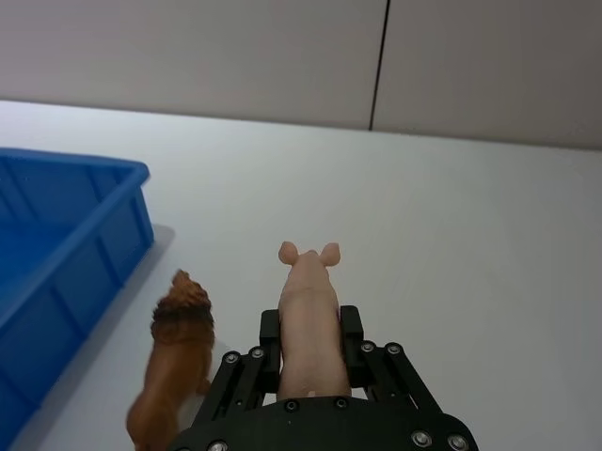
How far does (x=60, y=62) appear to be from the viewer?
0.509 meters

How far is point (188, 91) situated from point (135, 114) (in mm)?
84

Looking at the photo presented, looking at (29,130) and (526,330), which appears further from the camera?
(29,130)

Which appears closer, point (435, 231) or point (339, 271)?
point (339, 271)

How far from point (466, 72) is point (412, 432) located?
0.462 metres

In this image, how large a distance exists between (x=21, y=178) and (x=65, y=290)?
15.3cm

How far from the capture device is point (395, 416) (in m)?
0.103

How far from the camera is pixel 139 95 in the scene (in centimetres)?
52.7

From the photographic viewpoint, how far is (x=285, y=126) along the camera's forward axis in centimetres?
49.9

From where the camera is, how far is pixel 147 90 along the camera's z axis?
0.520 m

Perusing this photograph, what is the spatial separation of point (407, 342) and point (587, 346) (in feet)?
0.419

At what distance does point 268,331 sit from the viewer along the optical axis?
0.505 ft

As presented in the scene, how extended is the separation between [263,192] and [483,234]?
0.222 m

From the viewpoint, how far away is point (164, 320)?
0.194 m

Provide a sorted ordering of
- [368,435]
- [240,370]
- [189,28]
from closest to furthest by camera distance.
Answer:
[368,435] → [240,370] → [189,28]

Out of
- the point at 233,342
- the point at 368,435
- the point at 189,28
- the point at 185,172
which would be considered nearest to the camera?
the point at 368,435

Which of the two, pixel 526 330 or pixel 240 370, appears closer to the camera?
pixel 240 370

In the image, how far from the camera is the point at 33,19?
0.475m

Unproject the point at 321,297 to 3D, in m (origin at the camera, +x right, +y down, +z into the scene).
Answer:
(0.009, 0.031, 0.162)

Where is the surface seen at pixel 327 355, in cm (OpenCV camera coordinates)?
(1.1, 5.1, 14.4)

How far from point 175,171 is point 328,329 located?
1.060 feet

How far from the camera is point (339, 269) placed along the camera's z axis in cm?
31.2

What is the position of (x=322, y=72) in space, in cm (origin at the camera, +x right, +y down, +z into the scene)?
(2.9, -19.8, 47.6)
